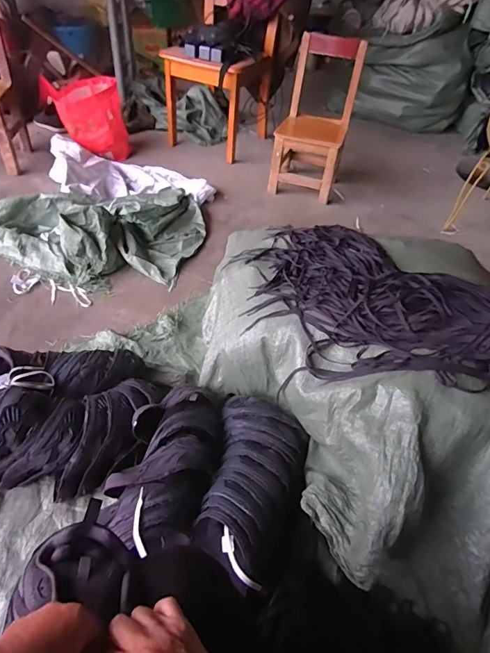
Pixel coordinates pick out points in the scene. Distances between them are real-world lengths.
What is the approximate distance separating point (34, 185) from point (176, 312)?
1180 millimetres

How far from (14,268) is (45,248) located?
122mm

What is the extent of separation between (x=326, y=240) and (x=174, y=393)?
1.782 feet

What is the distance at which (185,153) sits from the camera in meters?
2.339

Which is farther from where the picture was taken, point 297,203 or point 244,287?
point 297,203

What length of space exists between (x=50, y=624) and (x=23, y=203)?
1.624m

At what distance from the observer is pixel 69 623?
1.163 ft

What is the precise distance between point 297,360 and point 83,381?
501mm

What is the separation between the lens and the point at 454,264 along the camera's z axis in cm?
107.5

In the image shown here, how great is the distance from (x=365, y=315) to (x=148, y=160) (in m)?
1.811

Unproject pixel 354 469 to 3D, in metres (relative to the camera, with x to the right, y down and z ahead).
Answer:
(0.216, 0.285, 0.822)

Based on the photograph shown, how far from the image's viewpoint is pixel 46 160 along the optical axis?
6.744 ft

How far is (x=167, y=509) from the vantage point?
76.8cm

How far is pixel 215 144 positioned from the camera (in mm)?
2432

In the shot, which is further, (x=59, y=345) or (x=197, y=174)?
(x=197, y=174)

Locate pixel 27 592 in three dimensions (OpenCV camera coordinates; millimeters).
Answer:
(-223, 274, 416)

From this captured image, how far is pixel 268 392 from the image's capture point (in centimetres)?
103.3

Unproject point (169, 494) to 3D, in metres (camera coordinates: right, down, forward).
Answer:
(-0.145, 0.322, 0.784)

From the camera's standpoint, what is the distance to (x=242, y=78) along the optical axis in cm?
205.8

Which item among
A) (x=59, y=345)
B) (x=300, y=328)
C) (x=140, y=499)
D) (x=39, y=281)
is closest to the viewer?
(x=140, y=499)

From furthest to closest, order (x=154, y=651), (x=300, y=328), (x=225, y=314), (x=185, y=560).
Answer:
1. (x=225, y=314)
2. (x=300, y=328)
3. (x=185, y=560)
4. (x=154, y=651)

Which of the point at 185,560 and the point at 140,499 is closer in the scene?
the point at 185,560

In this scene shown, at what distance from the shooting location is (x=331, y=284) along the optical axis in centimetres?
96.3
